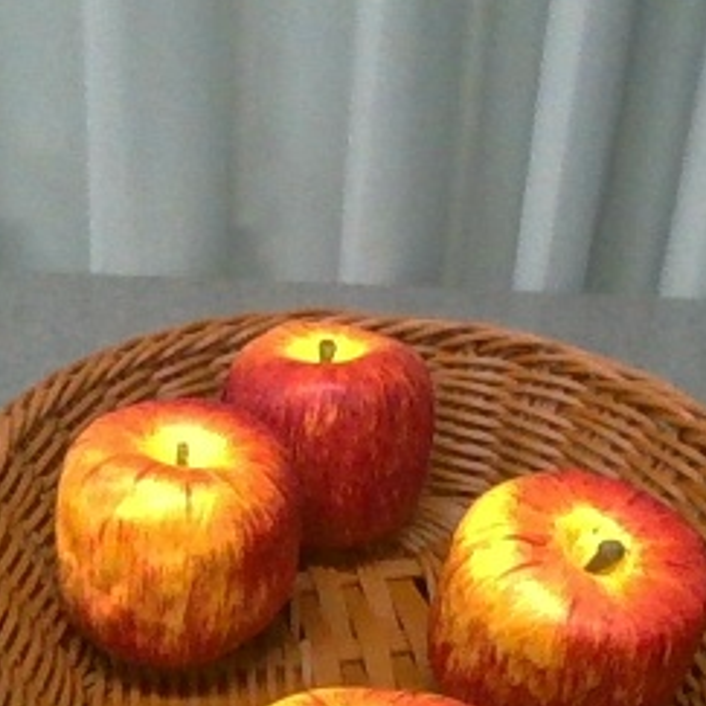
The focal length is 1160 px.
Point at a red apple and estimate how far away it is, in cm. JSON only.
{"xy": [175, 489], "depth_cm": 29.5}
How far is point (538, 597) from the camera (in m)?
0.275
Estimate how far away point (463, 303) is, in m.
0.642
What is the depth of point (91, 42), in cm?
59.1
